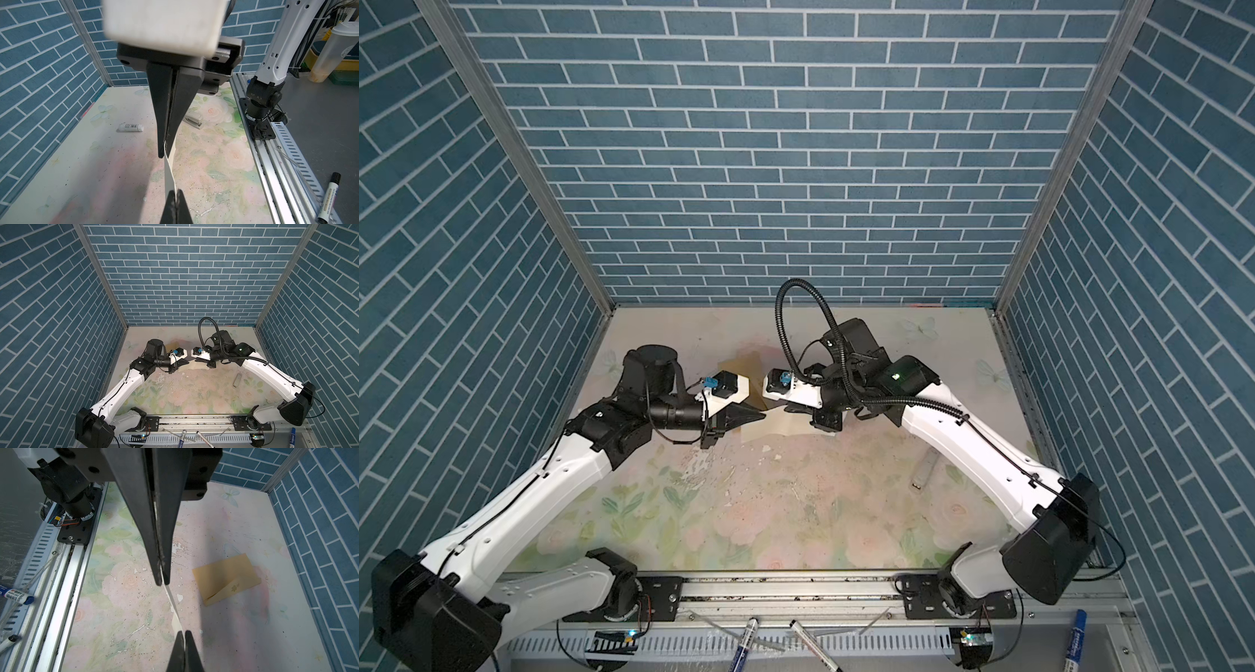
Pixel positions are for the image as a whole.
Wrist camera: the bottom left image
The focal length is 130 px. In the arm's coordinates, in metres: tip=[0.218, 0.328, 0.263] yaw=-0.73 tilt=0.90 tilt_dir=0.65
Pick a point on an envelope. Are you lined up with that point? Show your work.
Envelope: pixel (225, 574)
Going straight down, the gripper lands at: (157, 627)
Error right in the image: about 0.207 m
Error up in the image: about 0.148 m
Image right, in the arm's axes = (cos(yaw), sin(yaw)) = (cos(-0.73), sin(-0.73)) = (0.745, -0.667)
Image up, in the arm's axes = (-sin(yaw), cos(yaw)) = (0.667, 0.745)
Move = error right * image right + error up * image up = 0.207 * (0.745, -0.667) + 0.148 * (0.667, 0.745) = (0.253, -0.028) m
Target = tip + move = (0.218, 0.328) + (0.253, -0.028) = (0.471, 0.300) m
Length of the move = sqrt(0.253^2 + (-0.028)^2) = 0.255 m
Lined up (within 0.02 m)? 0.255 >= 0.02, so no
